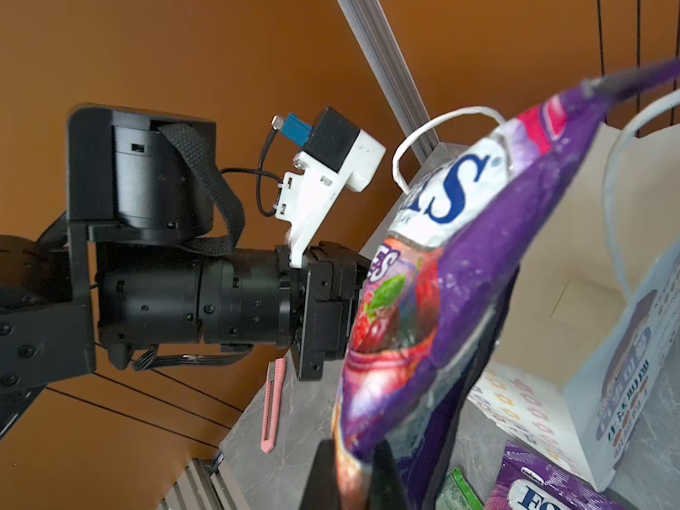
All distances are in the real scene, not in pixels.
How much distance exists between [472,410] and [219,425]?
0.459m

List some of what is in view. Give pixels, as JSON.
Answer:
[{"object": "cord handle", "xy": [443, 118]}]

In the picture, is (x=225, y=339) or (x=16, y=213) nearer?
(x=225, y=339)

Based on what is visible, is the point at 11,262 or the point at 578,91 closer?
the point at 578,91

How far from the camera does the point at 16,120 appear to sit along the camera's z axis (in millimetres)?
416

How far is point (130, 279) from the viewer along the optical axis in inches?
8.38

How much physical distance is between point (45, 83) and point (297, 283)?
0.404 metres

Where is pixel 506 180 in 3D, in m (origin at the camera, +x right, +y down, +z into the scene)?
(0.030, -0.013, 0.065)

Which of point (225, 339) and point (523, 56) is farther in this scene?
point (523, 56)

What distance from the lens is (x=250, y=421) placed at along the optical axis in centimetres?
65.4

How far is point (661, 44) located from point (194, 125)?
0.490 meters

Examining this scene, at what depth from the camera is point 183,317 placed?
0.720 ft

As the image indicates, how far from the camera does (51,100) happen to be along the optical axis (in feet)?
1.405

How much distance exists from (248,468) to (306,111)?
0.550m

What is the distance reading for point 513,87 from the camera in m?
0.555

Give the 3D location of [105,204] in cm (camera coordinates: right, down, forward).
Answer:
(-11.8, -2.4, 19.1)

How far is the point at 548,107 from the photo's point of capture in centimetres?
6.5

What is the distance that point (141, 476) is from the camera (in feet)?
2.068
